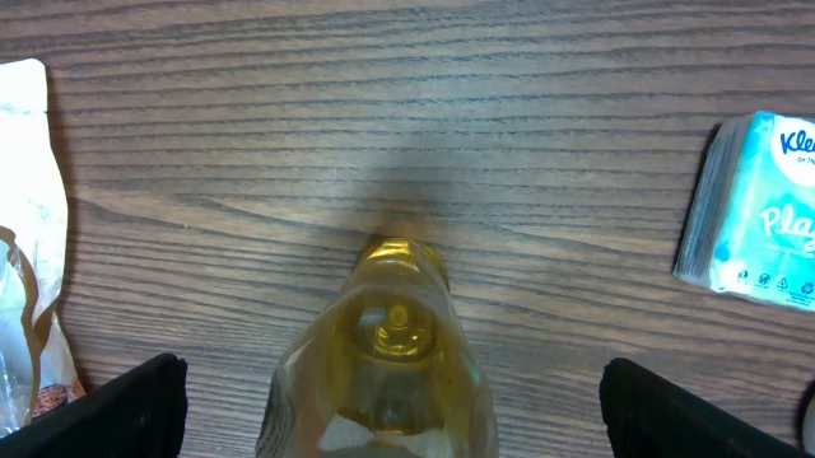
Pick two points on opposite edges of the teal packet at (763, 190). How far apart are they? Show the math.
True size: about 7.4 cm
Endpoints: (743, 295), (778, 114)
Apparent size = sqrt((778 - 743)^2 + (295 - 114)^2) = 184 px
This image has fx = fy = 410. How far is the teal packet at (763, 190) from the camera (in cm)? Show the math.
Depth = focal length * true size / apparent size = 410 * 7.4 / 184 = 16.5 cm
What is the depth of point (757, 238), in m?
0.164
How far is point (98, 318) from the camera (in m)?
0.201
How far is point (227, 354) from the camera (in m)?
0.201
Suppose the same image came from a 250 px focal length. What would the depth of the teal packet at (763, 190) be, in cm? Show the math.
Depth = focal length * true size / apparent size = 250 * 7.4 / 184 = 10.1 cm
